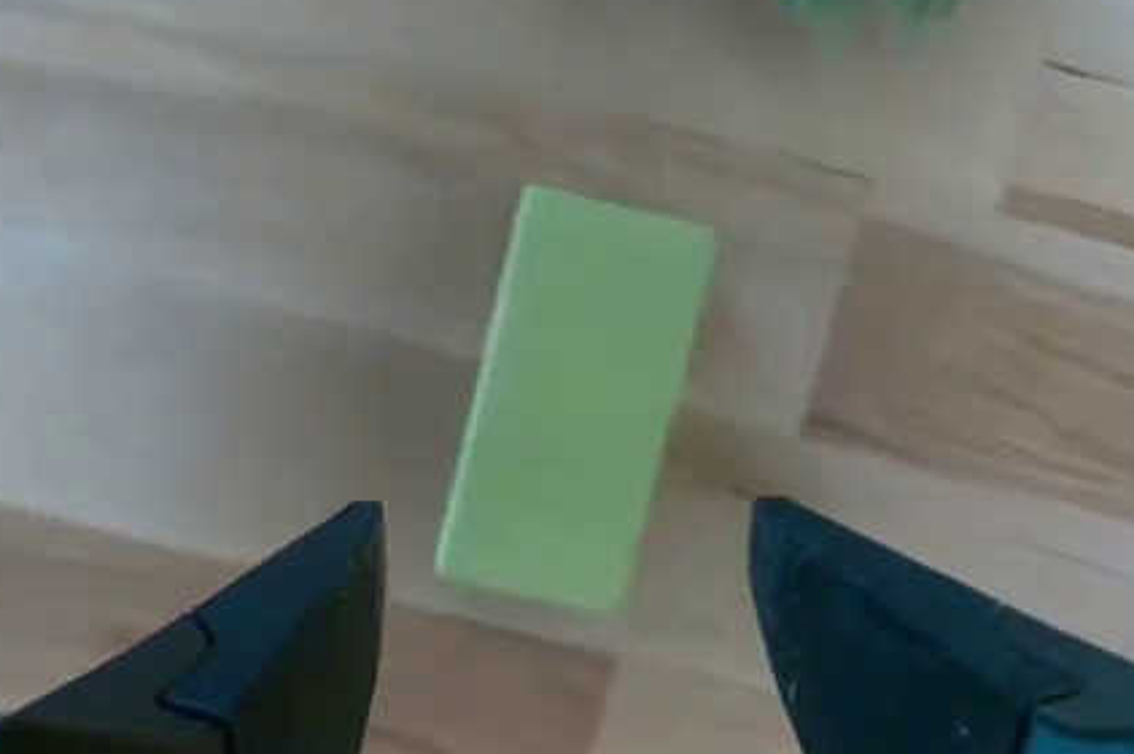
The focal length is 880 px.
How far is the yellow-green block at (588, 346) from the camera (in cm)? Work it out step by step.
Physical span ≈ 6.0 cm
Opposite edges: (528, 596), (622, 208)
Span in the image = √((622 - 528)² + (596 - 208)²) = 399 px
Depth = focal length · physical span / span in the image = 880 · 6.0 / 399 = 13.2 cm
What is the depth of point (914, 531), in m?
0.148
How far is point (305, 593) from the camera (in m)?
0.079
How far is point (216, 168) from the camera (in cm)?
14.1
